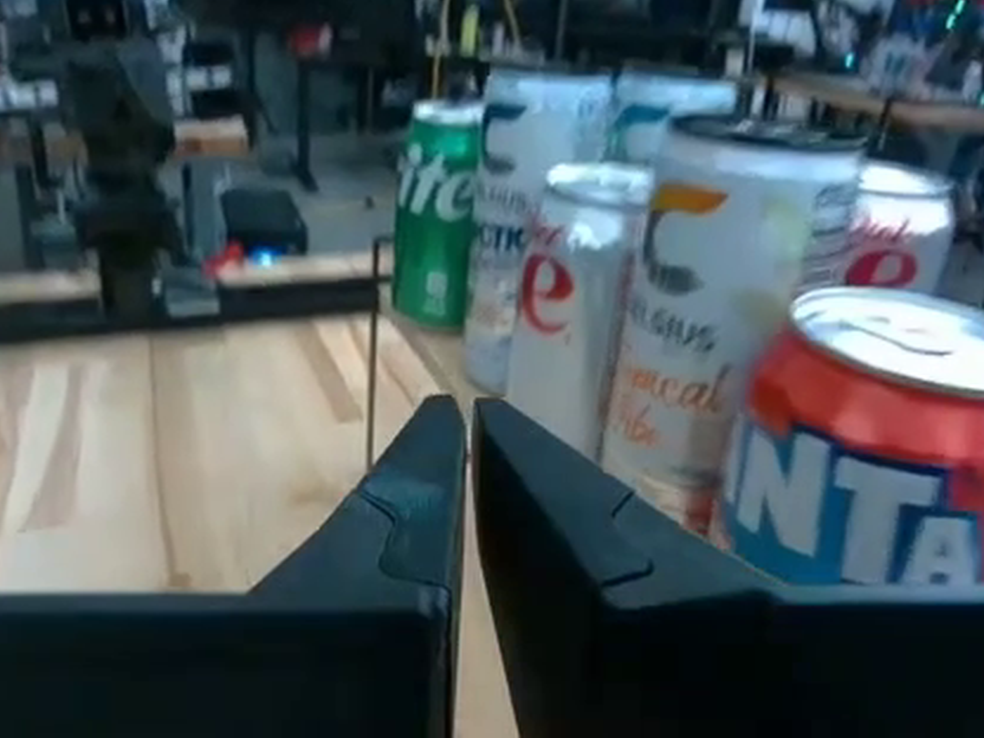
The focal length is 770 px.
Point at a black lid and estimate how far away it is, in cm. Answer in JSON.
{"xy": [741, 131], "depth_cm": 20.9}
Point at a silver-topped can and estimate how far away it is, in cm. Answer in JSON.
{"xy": [547, 107], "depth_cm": 32.7}
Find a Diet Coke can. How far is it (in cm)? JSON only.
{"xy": [590, 218], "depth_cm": 27.0}
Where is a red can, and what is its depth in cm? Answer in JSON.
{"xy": [900, 443], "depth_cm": 15.3}
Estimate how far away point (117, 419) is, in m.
0.620
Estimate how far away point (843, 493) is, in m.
0.161
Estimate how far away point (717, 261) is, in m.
0.210
